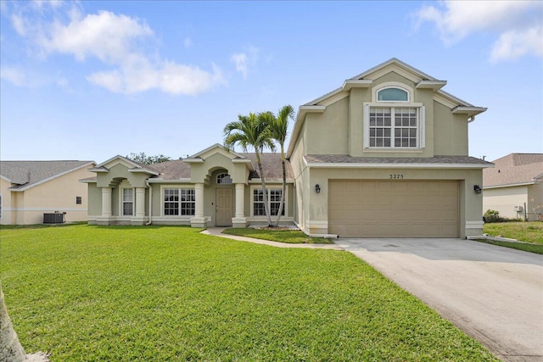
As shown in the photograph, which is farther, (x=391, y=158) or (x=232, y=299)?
(x=391, y=158)

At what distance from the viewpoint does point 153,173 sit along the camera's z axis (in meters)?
17.3

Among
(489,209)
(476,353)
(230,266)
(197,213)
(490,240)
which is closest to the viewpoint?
(476,353)

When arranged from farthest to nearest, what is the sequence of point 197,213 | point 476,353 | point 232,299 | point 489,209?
point 489,209 → point 197,213 → point 232,299 → point 476,353

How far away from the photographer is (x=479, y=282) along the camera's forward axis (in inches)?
228

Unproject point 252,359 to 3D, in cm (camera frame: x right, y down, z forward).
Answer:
(-21, 199, 308)

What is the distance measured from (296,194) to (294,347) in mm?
13244

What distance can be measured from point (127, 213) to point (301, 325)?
55.9 feet

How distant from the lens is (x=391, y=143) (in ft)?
39.5

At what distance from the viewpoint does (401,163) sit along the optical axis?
11305mm

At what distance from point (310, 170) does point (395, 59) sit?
611cm

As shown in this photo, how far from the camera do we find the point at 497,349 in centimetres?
336

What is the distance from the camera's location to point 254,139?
14180 mm

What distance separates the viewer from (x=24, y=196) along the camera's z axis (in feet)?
69.4

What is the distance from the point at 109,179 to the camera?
1706 cm

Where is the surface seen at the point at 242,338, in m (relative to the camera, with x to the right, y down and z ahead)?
(-0.37, 1.99, 3.48)

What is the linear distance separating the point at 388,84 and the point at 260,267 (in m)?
9.86

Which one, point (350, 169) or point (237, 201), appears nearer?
point (350, 169)

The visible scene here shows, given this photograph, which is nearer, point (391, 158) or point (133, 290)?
point (133, 290)

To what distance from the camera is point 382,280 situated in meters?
5.71

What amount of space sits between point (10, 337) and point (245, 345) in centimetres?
229

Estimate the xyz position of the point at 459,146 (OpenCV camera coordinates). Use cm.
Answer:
(839, -155, 1234)

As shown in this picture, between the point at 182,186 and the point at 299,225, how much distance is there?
26.0 feet
